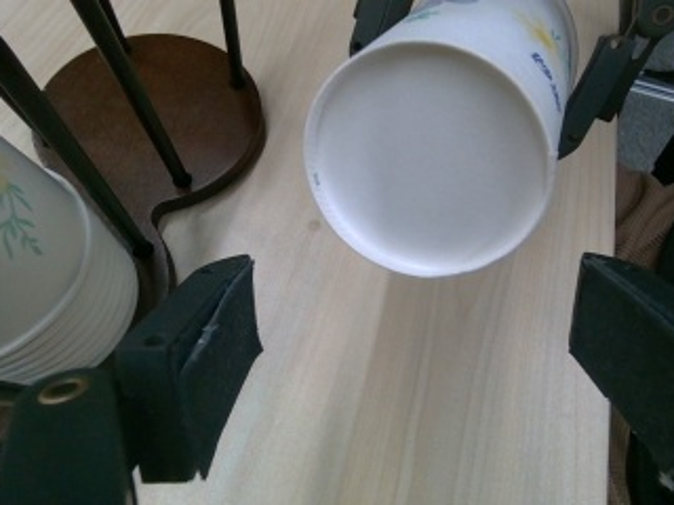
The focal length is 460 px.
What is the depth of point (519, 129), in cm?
8.8
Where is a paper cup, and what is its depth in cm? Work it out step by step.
Pixel: (434, 123)
Endpoints: (306, 138), (557, 138)
Apparent size = 557 − 306 = 251 px
Physical size ≈ 5.3 cm
Distance = focal length × physical size ÷ apparent size = 460 × 5.3 ÷ 251 = 9.7 cm
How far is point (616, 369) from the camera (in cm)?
8.2
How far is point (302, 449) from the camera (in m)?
0.179
